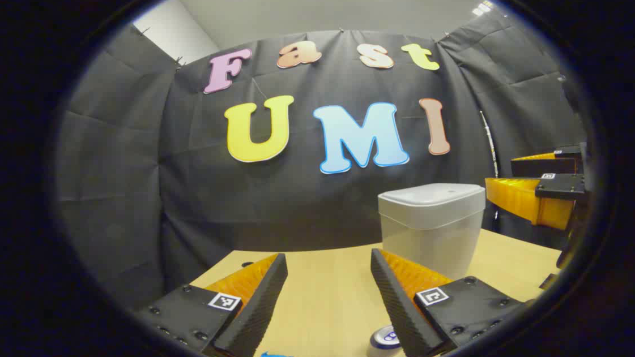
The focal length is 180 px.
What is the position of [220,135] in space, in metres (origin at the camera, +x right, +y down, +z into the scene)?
(-0.475, -0.236, 0.773)

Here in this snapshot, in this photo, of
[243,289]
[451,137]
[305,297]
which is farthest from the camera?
[451,137]

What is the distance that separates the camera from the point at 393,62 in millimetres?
760

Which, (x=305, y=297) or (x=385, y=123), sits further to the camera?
(x=385, y=123)

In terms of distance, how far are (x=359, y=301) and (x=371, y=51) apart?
128.1cm

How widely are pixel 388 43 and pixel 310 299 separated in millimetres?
1464

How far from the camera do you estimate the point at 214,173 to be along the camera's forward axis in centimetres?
77.3

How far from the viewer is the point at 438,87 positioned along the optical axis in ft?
2.49

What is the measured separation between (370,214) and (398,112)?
0.56 metres

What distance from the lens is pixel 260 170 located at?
77.5 cm

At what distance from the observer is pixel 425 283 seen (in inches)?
3.06

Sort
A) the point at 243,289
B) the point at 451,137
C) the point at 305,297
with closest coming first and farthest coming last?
the point at 243,289 < the point at 305,297 < the point at 451,137

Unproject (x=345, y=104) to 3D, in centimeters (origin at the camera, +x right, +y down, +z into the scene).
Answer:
(12.8, -39.0, 77.4)

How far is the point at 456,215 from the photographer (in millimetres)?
256

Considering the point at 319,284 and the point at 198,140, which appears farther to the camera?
the point at 198,140

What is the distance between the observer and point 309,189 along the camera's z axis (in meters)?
0.78

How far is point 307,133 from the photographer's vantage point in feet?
2.55

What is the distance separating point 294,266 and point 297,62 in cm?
109.7

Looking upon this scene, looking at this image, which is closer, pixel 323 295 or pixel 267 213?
pixel 323 295

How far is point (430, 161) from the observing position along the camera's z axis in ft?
2.44

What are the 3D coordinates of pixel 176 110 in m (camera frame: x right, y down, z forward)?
(-0.854, -0.456, 0.769)

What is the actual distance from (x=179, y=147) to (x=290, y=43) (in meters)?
0.92

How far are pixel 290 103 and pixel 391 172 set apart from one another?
58.3cm
